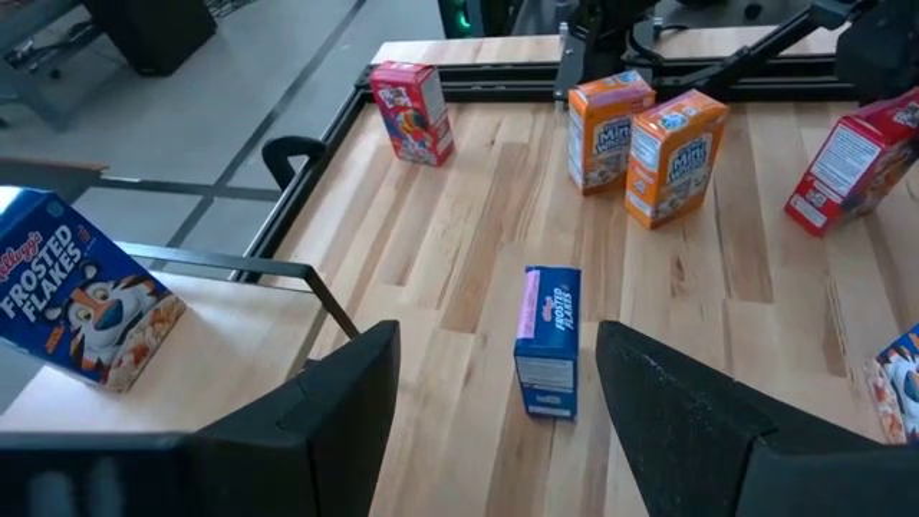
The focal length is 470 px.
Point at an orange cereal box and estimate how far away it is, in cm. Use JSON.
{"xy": [678, 129], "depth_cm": 40.6}
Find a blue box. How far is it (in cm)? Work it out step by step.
Position in the image: (547, 345)
Edge pixels: (516, 341), (578, 343)
Span in the image = √((578 - 516)² + (343 - 341)²) = 62 px
Actual span ≈ 3.9 cm
Depth = focal length × actual span / span in the image = 470 × 3.9 / 62 = 29.6 cm
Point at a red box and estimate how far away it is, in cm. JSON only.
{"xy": [866, 157], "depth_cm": 37.7}
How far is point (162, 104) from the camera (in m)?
2.832
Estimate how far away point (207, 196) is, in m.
2.174
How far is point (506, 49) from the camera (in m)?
0.761
